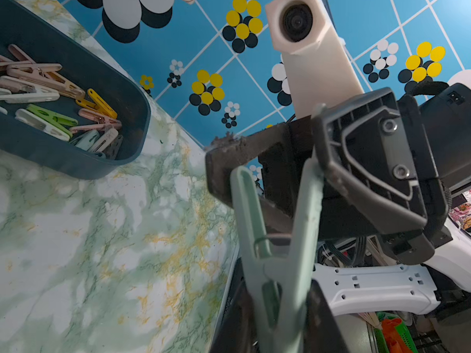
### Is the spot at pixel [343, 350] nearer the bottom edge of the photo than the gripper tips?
Yes

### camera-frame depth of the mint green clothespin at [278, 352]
0.068 m

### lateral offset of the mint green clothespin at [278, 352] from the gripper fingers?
Right by 0.001 m

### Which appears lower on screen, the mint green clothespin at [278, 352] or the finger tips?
The mint green clothespin at [278, 352]

